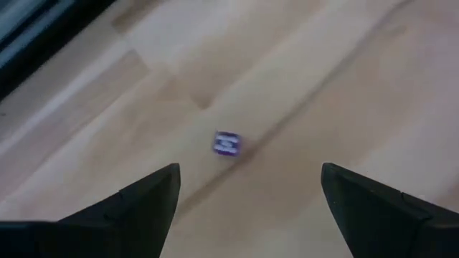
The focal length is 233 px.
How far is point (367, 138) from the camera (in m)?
0.143
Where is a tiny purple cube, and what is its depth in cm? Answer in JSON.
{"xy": [226, 143], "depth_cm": 13.4}
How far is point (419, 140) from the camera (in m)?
0.140
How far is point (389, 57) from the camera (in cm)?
14.5
